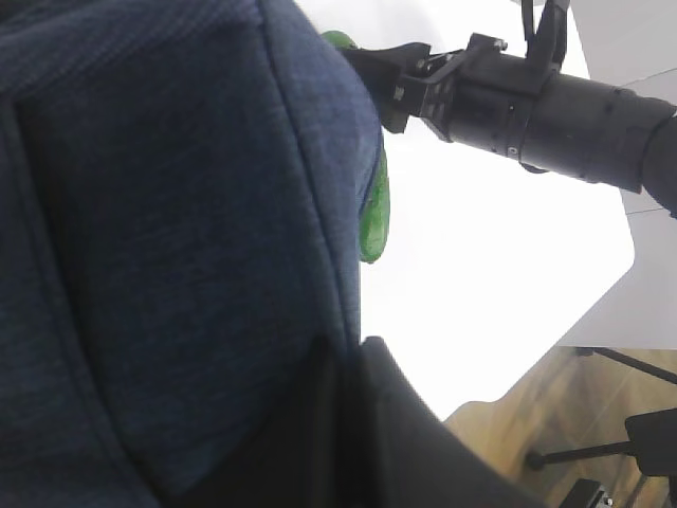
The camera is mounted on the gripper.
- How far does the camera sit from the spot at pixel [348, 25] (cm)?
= 40.8
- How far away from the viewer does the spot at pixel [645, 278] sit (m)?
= 1.292
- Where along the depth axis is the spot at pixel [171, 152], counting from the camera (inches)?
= 4.0
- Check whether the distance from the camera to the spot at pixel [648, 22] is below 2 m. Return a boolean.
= True
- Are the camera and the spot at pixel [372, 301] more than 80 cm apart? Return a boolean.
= False
